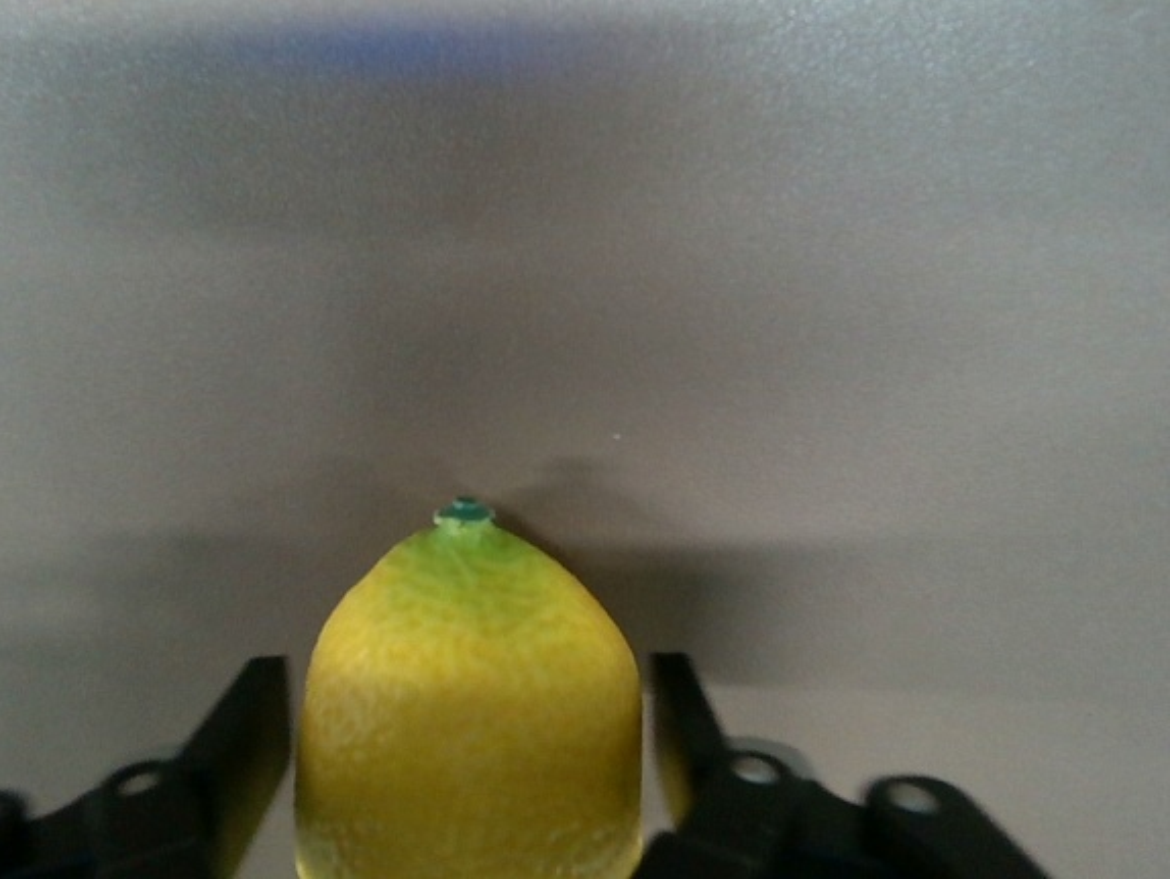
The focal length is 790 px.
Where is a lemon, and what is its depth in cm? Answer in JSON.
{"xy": [469, 737], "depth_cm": 11.3}
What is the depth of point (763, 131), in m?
0.121
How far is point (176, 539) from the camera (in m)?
0.162
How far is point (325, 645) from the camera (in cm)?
13.0
